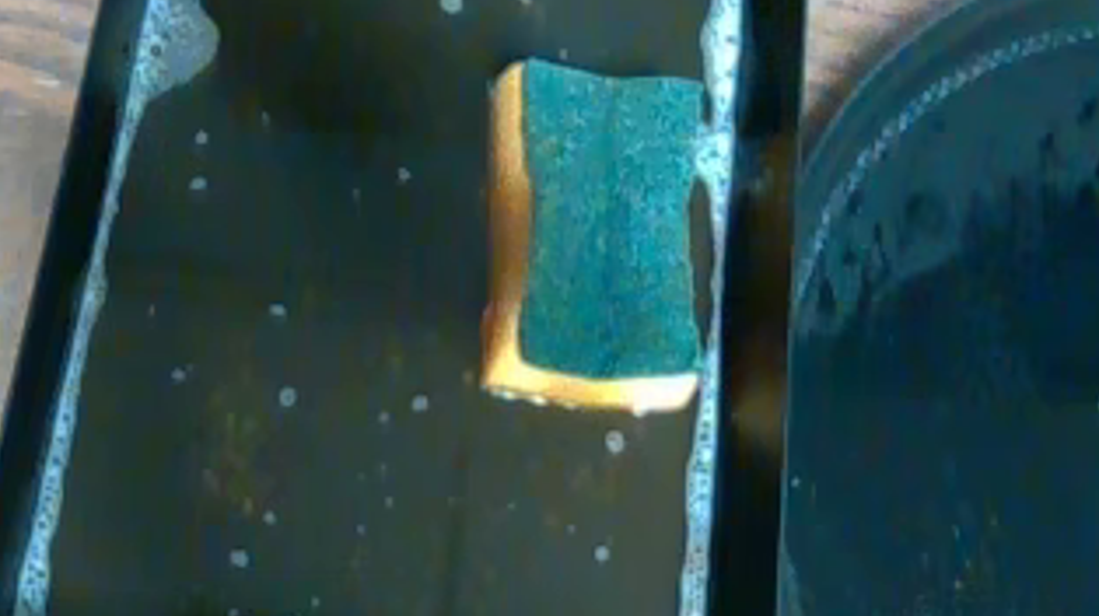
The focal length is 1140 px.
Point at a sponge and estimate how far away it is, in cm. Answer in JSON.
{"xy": [593, 306], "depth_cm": 29.6}
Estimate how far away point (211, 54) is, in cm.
31.9
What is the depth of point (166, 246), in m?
0.304
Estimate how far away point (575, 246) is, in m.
0.298
